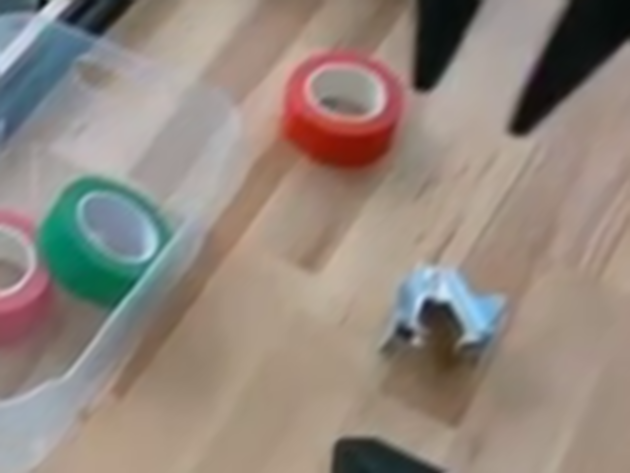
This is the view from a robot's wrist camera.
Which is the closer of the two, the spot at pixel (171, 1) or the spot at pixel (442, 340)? the spot at pixel (442, 340)
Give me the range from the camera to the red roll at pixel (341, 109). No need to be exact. ~60 cm
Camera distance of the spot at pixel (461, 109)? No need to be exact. ~63 cm
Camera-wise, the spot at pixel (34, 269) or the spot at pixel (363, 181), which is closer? the spot at pixel (34, 269)
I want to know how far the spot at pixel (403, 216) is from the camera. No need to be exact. ~57 cm
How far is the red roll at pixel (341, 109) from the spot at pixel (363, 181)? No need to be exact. ~4 cm
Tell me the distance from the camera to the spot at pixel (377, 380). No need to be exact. ~51 cm
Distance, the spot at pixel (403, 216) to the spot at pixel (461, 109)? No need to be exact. ~9 cm
